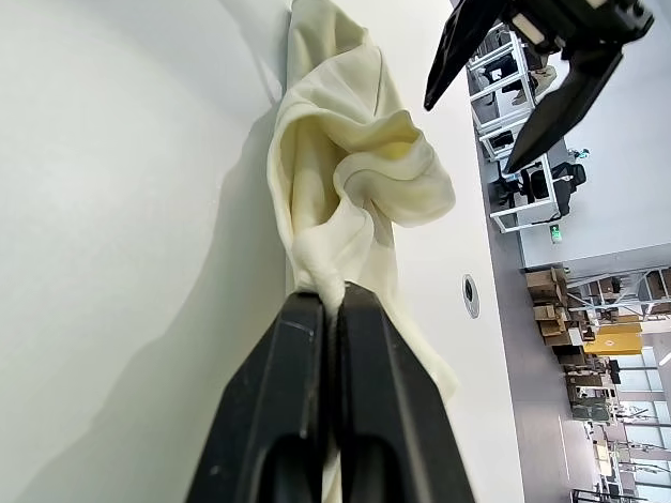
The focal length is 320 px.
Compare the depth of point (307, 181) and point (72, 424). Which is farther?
Point (307, 181)
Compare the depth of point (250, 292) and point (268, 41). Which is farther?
Point (268, 41)
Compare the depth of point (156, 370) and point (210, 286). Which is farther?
Point (210, 286)
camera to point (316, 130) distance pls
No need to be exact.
About 0.16 metres
